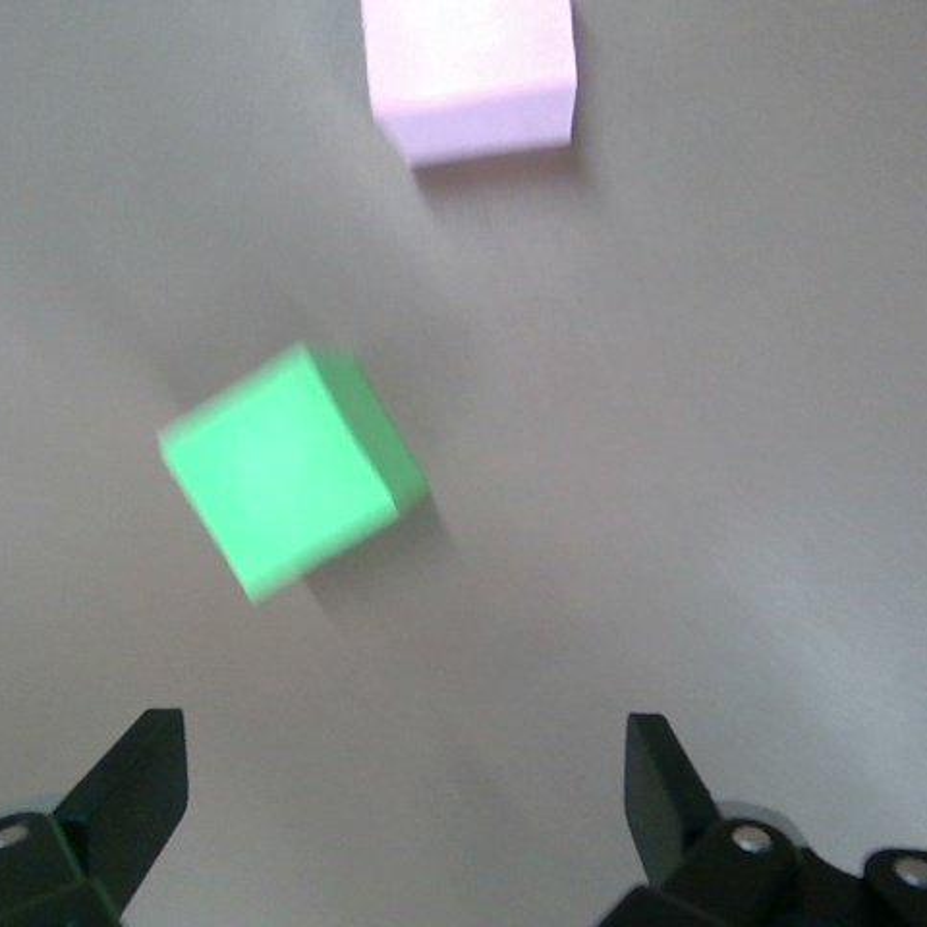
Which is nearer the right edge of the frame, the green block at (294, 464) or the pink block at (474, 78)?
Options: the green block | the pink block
the pink block

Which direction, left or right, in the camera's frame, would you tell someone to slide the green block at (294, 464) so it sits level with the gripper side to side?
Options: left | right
right

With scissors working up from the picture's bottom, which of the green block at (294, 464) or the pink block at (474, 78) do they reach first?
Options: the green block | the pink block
the green block

